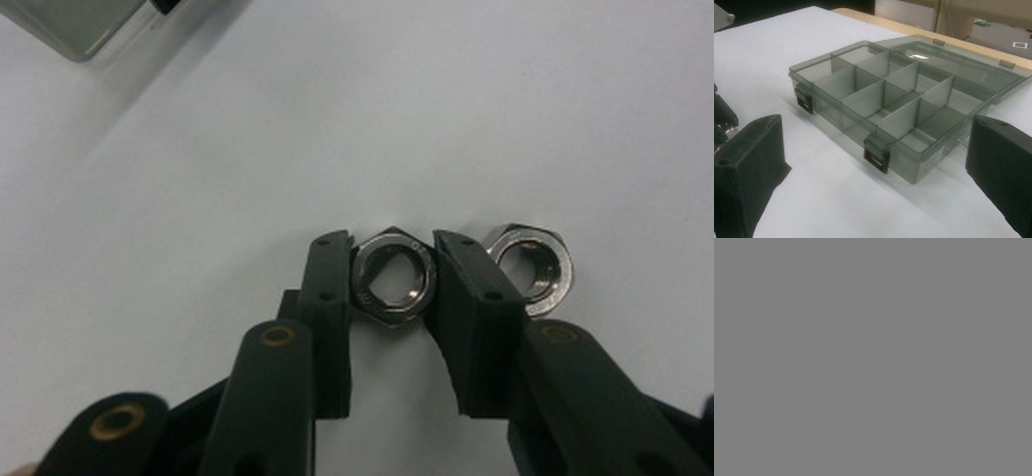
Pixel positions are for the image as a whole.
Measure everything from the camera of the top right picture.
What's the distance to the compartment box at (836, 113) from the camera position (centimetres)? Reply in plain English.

Somewhere near 25.8 cm.

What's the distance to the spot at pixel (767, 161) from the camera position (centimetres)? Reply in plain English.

Somewhere near 7.7 cm.

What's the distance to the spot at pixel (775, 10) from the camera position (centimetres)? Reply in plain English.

Somewhere near 93.8 cm.

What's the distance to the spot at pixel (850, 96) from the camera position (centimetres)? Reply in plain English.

Somewhere near 25.6 cm.

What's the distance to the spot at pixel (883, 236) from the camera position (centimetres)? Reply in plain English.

Somewhere near 18.9 cm.

